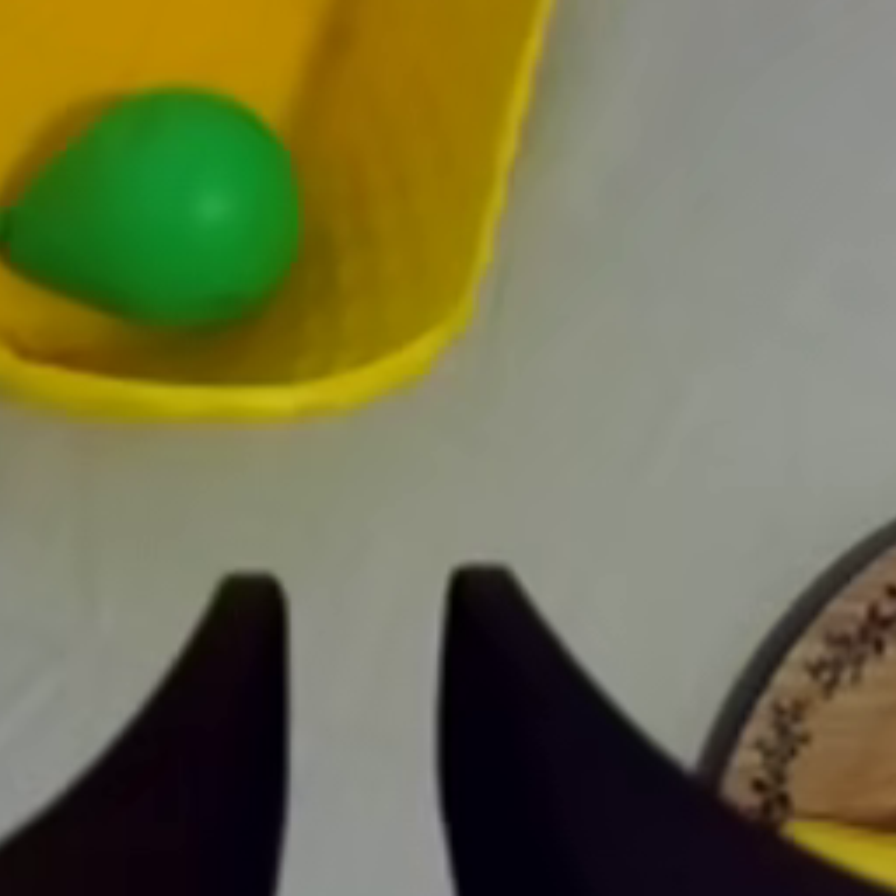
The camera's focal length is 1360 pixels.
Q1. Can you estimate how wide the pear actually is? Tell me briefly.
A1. Maybe 7.1 cm.

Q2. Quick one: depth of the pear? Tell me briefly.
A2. About 35.7 cm from the camera.

